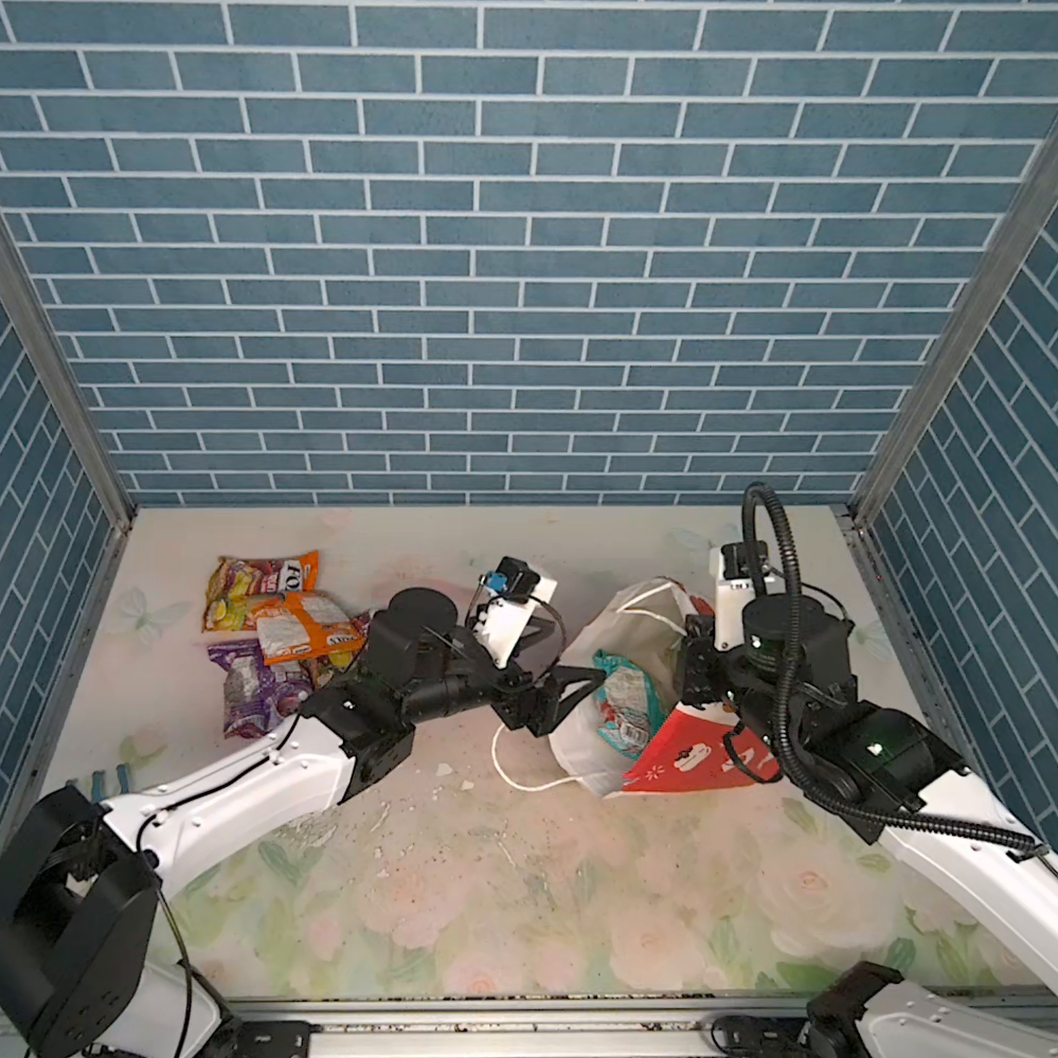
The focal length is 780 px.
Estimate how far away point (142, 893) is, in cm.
42.5
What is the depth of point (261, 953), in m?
0.824
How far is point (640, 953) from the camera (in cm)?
82.6
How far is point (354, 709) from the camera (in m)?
0.634
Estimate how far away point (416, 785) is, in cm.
95.1
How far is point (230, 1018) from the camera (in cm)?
65.3
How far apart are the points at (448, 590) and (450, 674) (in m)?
0.473
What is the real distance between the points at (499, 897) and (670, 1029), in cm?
21.2
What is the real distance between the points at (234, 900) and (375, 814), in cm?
17.8
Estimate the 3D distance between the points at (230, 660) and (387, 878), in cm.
34.3
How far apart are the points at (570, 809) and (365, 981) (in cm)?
29.5
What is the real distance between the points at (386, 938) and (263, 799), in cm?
38.7
